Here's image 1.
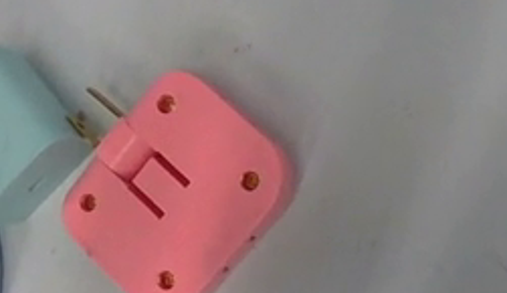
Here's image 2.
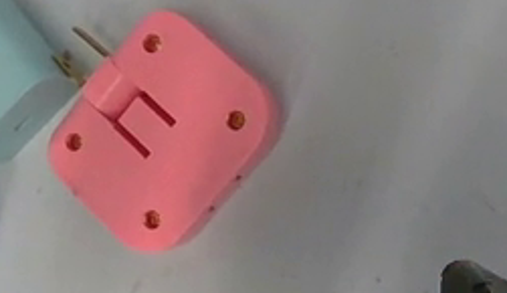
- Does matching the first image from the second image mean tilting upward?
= yes
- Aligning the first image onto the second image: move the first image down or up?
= up
